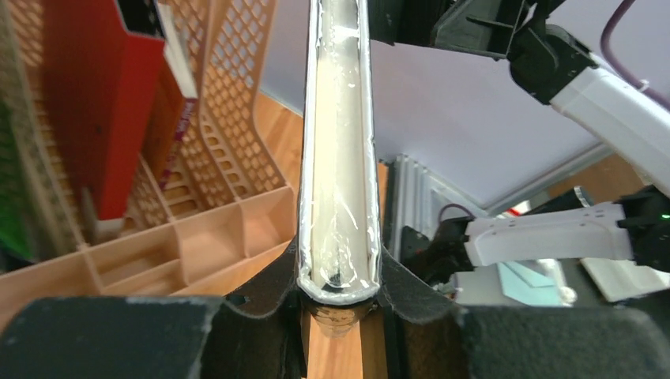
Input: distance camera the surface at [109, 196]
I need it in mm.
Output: Depth: 286 mm.
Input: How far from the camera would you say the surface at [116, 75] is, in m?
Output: Maybe 0.193 m.
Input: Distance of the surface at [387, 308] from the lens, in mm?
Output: Maybe 72 mm.
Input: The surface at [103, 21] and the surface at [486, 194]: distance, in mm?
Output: Roughly 875 mm.
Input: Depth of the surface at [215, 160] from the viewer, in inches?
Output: Looks like 16.9 in.
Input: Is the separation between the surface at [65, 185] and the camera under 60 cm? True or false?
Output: true
